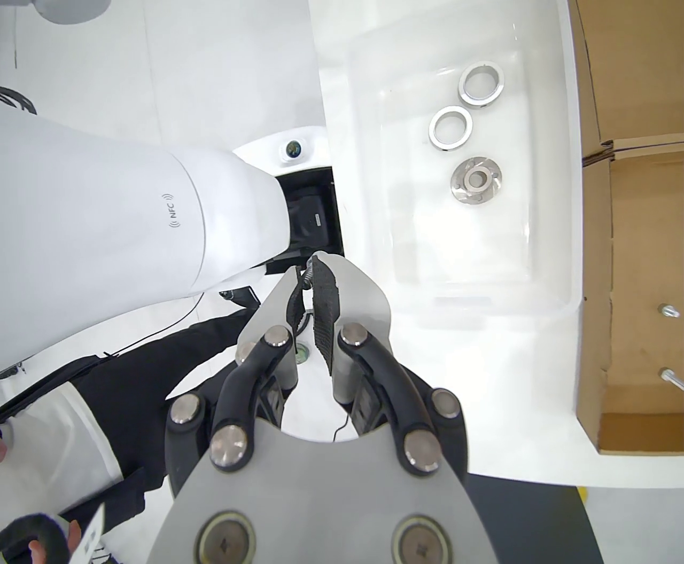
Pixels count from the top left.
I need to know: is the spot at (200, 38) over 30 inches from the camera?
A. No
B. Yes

B

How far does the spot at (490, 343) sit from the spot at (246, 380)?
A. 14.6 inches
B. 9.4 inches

A

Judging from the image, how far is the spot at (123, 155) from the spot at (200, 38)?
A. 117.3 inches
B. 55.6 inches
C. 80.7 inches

B

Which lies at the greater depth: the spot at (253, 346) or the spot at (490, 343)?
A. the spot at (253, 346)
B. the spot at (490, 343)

B

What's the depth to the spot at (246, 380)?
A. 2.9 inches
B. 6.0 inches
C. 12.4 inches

A

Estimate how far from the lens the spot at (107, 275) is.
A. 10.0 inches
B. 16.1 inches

A

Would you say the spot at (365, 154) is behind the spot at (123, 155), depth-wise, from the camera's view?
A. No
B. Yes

B

